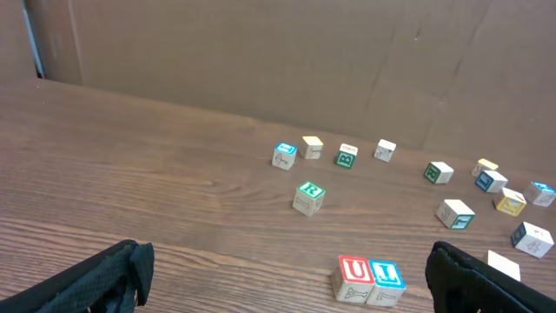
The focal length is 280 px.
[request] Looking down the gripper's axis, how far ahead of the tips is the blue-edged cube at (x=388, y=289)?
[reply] 11.1 cm.
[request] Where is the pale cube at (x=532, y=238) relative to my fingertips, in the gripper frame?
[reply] Right by 33.9 cm; down by 19.0 cm; forward by 21.8 cm.
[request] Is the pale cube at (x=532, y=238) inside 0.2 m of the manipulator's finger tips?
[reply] Nope.
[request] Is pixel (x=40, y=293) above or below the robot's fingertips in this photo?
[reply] Below.
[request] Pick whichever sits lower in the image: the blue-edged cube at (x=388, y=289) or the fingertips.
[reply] The blue-edged cube at (x=388, y=289).
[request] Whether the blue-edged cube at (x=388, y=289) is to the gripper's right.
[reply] Yep.
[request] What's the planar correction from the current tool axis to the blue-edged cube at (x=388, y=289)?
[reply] Right by 10.3 cm; down by 15.5 cm.
